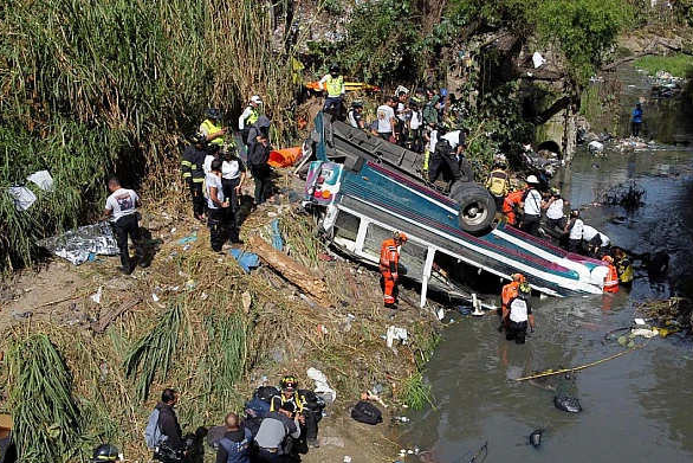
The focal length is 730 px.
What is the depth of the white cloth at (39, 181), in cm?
1026.6
